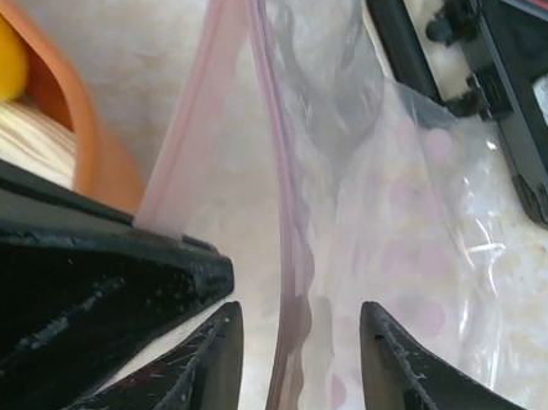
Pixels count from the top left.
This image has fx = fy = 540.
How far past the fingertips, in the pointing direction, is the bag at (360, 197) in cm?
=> Approximately 19.1 cm.
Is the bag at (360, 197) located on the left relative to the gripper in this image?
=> No.
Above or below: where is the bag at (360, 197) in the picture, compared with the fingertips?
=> Above.
